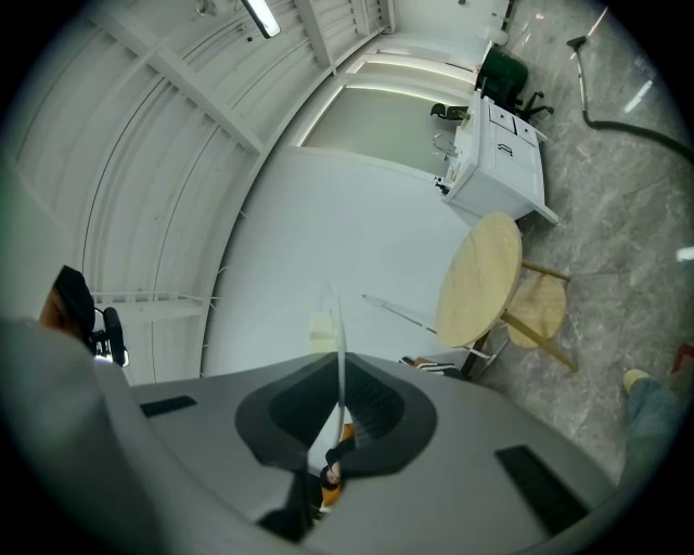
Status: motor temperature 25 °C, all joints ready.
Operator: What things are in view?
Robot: Round table, white cabinet, hose, chair, ceiling light
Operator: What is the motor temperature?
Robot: The motor temperature is 25 °C.
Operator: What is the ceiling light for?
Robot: Lighting the room
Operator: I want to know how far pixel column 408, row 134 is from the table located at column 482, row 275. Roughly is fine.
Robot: 1.7 metres.
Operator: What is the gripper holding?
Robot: It's unclear; a thin pale strip is between the jaws
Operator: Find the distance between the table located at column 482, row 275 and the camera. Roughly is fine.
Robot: 0.5 metres.
